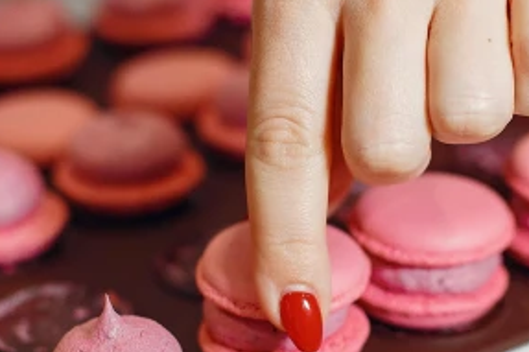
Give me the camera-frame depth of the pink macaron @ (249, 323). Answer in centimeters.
60.4 cm

